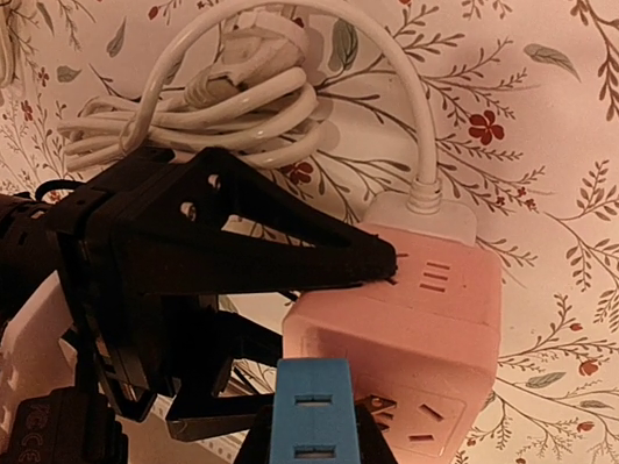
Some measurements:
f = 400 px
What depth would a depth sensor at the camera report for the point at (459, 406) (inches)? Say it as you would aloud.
Four inches
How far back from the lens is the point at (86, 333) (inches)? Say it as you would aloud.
Five inches
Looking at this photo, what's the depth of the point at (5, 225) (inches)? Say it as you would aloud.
Five inches
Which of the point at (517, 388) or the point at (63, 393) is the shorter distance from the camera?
The point at (63, 393)
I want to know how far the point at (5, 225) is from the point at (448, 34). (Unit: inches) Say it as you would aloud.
Eight inches
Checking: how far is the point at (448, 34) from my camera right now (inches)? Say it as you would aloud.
Five inches
